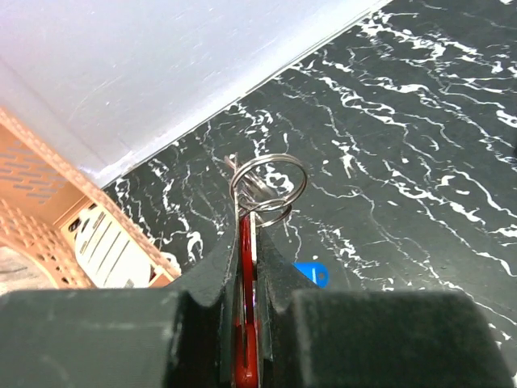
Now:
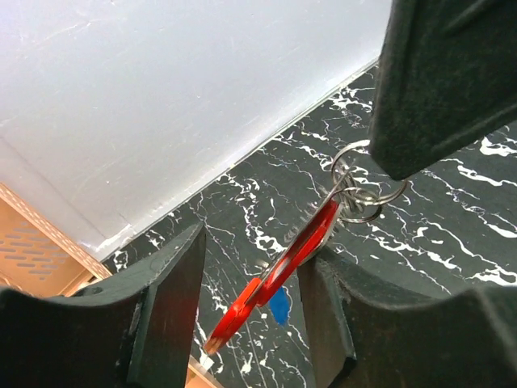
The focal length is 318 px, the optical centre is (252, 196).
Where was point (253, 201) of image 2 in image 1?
[264, 135]
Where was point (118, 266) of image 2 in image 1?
[119, 194]
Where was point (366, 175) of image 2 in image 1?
[392, 114]
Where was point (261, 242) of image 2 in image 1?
[271, 179]
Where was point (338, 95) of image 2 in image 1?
[368, 20]
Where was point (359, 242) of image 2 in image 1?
[377, 186]
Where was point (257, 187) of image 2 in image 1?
[270, 120]
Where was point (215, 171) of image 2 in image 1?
[224, 100]
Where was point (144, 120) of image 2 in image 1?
[147, 34]
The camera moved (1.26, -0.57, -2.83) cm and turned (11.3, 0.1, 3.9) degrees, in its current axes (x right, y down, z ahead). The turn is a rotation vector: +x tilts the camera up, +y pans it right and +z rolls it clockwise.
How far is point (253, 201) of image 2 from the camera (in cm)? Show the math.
In image 1: (264, 135)
Lens distortion: small
With the camera's turn undone = (264, 135) rotated by (-11.3, -0.1, -3.9) degrees = (261, 198)
Parallax in x = 261 - 253 = 8 px, too small to triangulate
Depth ≈ 48.9 cm
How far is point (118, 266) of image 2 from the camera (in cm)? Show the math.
In image 1: (119, 194)
Lens distortion: small
With the camera's turn undone = (119, 194) rotated by (-11.3, -0.1, -3.9) degrees = (118, 267)
Parallax in y = 267 - 266 = 1 px, too small to triangulate
Depth ≈ 49.4 cm
